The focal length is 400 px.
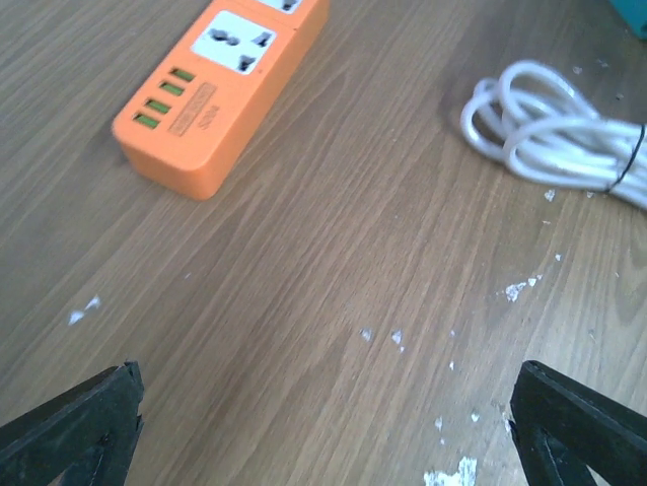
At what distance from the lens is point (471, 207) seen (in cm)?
22.4

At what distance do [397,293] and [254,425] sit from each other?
0.092 m

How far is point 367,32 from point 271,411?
23.6 centimetres

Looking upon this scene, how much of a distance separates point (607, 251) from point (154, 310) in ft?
0.806

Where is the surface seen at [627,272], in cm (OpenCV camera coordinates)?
(17.0, 1.6, 22.0)

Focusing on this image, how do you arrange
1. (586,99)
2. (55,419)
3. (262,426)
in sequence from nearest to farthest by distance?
(55,419) → (262,426) → (586,99)

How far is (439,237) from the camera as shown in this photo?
0.708ft

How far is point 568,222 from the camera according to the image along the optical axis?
0.747 feet

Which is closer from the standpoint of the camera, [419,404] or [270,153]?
[419,404]

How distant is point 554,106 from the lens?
0.243 meters

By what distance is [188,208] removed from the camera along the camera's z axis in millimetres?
207

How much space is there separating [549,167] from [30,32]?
0.315 m

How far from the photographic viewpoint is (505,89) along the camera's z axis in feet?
0.750

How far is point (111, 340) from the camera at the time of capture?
0.591 ft

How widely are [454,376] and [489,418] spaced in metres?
0.024

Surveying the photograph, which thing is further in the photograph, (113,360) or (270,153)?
(270,153)

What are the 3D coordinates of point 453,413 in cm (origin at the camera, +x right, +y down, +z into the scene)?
(6.1, 8.0, 18.5)

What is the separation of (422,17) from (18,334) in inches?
11.81

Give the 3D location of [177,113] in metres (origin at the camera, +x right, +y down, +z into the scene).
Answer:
(-0.069, -0.062, 0.189)

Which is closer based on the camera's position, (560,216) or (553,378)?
(553,378)

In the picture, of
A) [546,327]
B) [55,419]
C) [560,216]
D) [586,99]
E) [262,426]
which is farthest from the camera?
[586,99]

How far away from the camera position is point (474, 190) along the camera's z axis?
22.9cm

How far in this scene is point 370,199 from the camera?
220 millimetres
